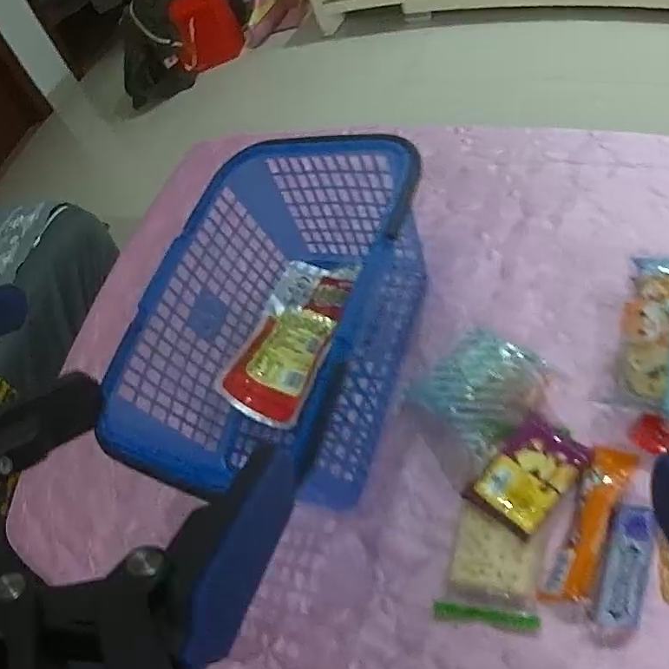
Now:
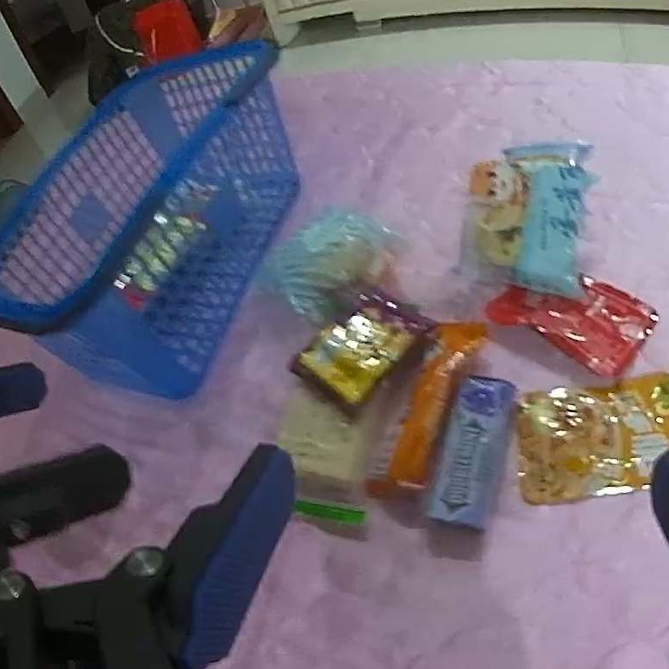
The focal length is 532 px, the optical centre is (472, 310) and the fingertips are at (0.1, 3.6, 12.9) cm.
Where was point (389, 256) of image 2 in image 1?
[541, 381]
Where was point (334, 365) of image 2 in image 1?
[507, 496]
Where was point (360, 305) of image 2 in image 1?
[523, 434]
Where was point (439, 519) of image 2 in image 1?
[604, 624]
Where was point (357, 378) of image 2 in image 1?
[529, 509]
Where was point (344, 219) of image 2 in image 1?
[501, 348]
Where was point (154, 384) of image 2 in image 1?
[309, 494]
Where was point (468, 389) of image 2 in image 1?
[626, 517]
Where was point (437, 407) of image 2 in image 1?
[601, 535]
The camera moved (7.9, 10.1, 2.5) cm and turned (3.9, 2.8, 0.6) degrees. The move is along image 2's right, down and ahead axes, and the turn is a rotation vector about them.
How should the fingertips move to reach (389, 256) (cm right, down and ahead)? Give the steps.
In image 1: (541, 381)
Lens distortion: small
Corrected for the turn = (541, 381) rotated by (-3.9, -2.8, -0.6) degrees = (516, 417)
Parallax in y = 417 - 256 = 161 px
Pixels from centre = 417 - 310 = 107 px
Depth = (focal length * move down - pixels from centre * move ahead) / parallax = (532 * 10.1 - 107 * 2.5) / 161 = (5373.2 - 267.5) / 161 = 5105.7 / 161 = 31.7 cm
Right of the camera = (x - centre x) * depth / focal length = (389 - 472) * 31.7 / 532 = -4.9 cm
Down from the camera = (y - centre y) * depth / focal length = (256 - 310) * 31.7 / 532 = -3.2 cm
From the fingertips = (right, down, depth) - fingertips = (-4.9, -3.2, 31.7) - (0.1, 3.6, 12.9) = (-5.0, -6.8, 18.8) cm
Between the fingers? no
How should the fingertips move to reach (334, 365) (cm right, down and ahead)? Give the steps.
In image 1: (507, 496)
Lens distortion: small
Corrected for the turn = (507, 496) rotated by (-3.9, -2.8, -0.6) degrees = (484, 537)
Parallax in y = 537 - 365 = 172 px
Pixels from centre = 537 - 310 = 227 px
Depth = (focal length * move down - pixels from centre * move ahead) / parallax = (532 * 10.1 - 227 * 2.5) / 172 = (5373.2 - 567.5) / 172 = 4805.7 / 172 = 27.9 cm
Right of the camera ~ -7.4 cm
Down from the camera ~ 3.0 cm
From the fingertips = (right, down, depth) - fingertips = (-7.4, 3.0, 27.9) - (0.1, 3.6, 12.9) = (-7.5, -0.6, 15.0) cm
Between the fingers? no
